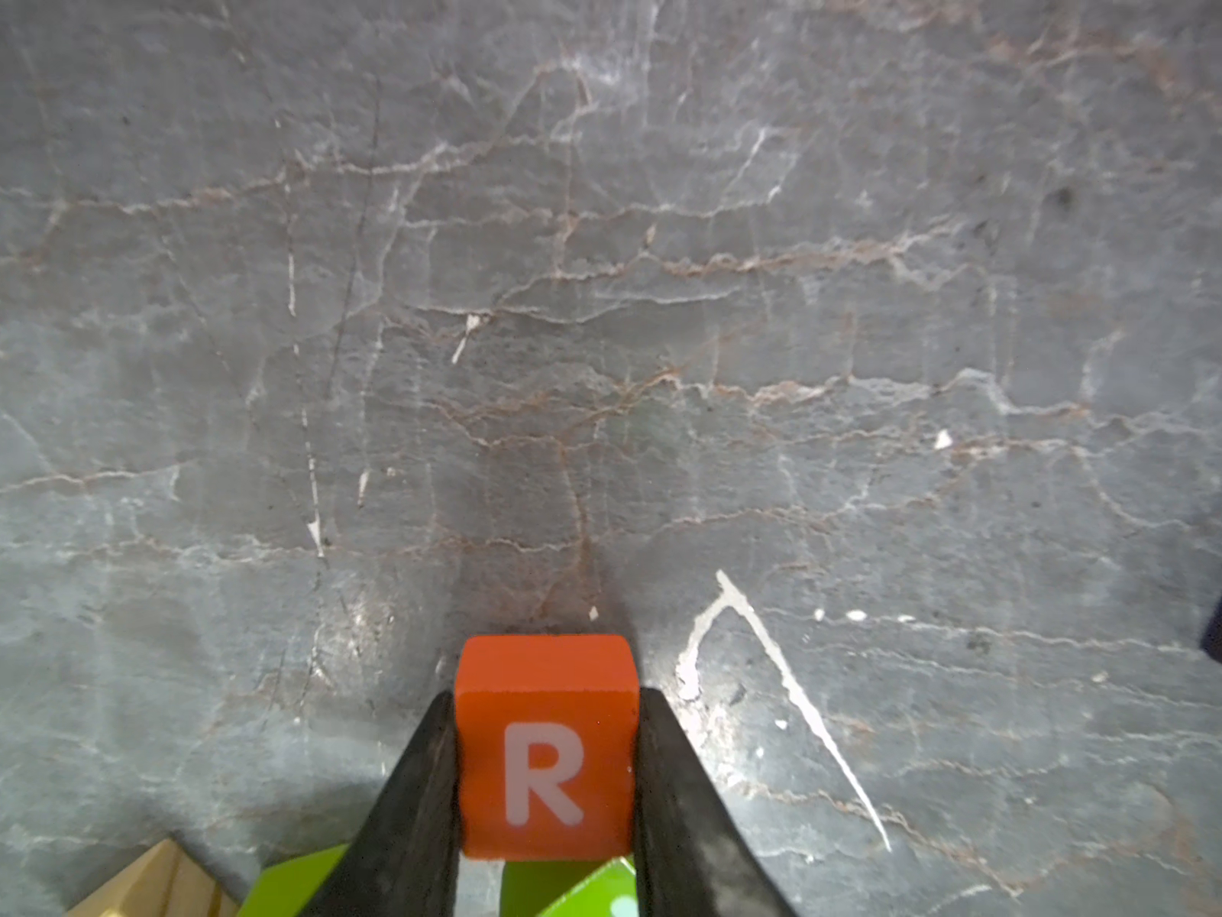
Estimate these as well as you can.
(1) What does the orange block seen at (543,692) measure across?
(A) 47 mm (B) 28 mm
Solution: B
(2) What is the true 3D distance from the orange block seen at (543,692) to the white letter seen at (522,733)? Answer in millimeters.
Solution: 7 mm
